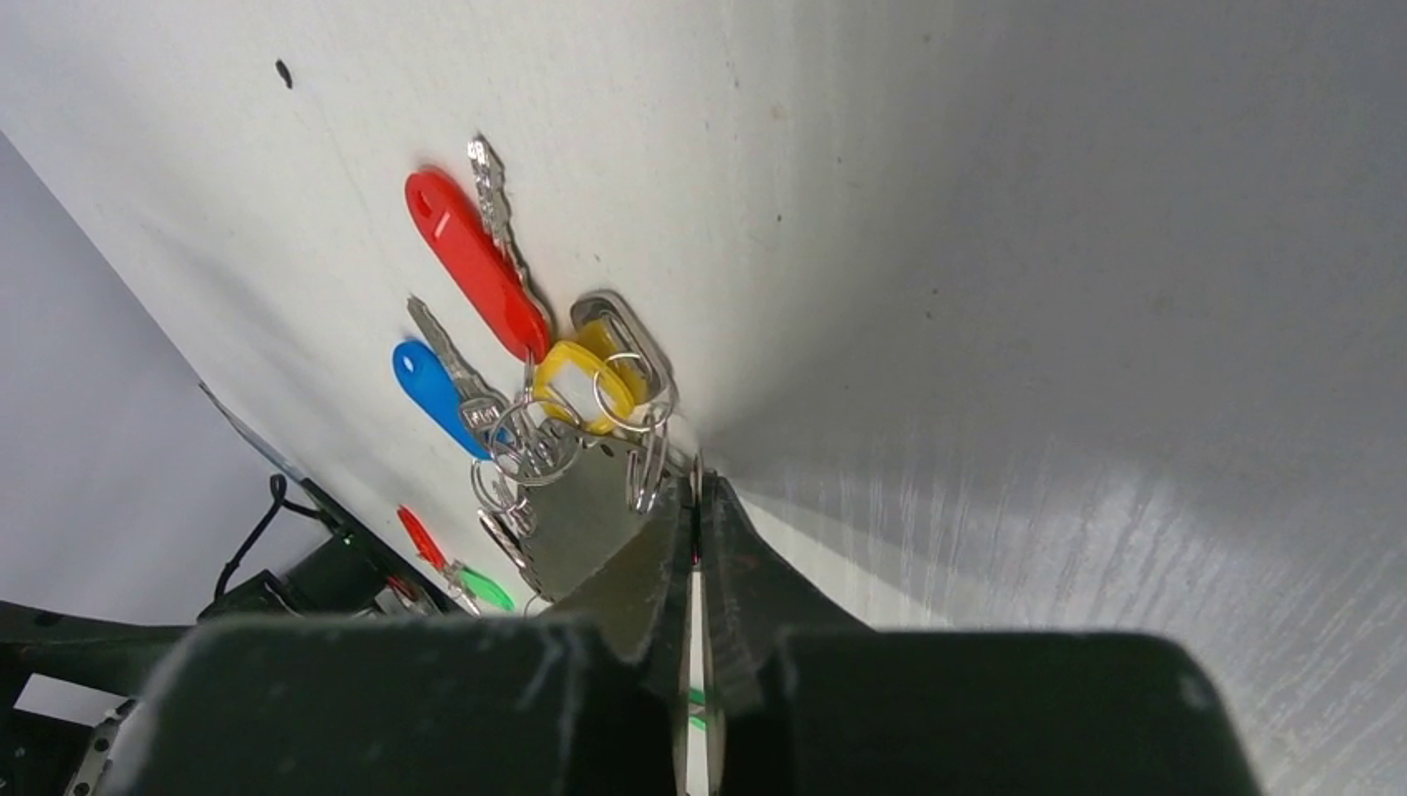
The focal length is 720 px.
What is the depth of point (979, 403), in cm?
9.9
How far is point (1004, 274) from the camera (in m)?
0.09
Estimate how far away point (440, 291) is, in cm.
18.9
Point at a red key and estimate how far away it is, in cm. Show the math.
Pixel: (442, 211)
Edges: (416, 173), (541, 361)
Span in pixels = √((541 − 416)² + (361 − 173)²) = 226 px
Actual span ≈ 4.8 cm
Distance = focal length × actual span / span in pixels = 720 × 4.8 / 226 = 15.3 cm
